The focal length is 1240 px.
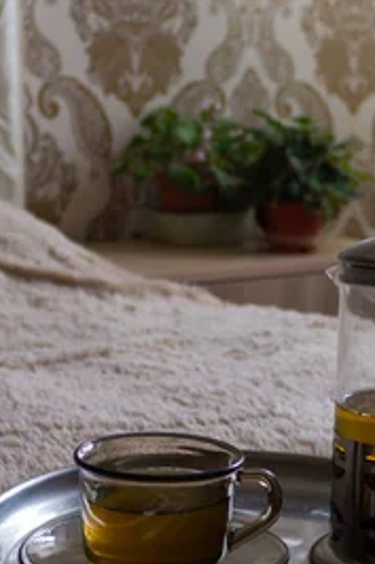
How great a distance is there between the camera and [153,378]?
1.40 meters

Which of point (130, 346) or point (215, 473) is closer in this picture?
point (215, 473)

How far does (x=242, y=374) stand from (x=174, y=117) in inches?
59.7

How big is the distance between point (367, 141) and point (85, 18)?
2.83 ft

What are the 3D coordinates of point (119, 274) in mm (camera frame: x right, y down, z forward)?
(-111, -13, 2061)

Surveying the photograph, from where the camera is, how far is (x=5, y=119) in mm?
2565

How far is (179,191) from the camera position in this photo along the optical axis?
2827 millimetres

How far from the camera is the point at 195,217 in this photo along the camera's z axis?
111 inches

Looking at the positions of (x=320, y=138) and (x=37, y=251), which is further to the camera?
(x=320, y=138)

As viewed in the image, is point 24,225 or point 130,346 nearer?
point 130,346

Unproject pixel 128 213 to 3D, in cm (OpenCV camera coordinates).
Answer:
(-14, -17, 298)

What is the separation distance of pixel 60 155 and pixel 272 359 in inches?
58.9

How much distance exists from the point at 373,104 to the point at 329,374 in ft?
6.42

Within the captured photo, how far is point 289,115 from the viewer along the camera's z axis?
314 centimetres

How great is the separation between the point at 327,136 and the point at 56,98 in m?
0.63

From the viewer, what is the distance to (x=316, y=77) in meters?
3.17

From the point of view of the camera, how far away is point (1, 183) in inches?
101

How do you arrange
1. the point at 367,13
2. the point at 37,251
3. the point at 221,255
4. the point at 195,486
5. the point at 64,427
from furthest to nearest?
the point at 367,13
the point at 221,255
the point at 37,251
the point at 64,427
the point at 195,486

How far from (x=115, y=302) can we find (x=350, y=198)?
1.08m

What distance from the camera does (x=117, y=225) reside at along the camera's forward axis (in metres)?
2.97

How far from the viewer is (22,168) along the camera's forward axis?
2.62 metres

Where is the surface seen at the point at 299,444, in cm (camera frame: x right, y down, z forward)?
(10, 14, 112)

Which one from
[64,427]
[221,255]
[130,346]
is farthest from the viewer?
[221,255]
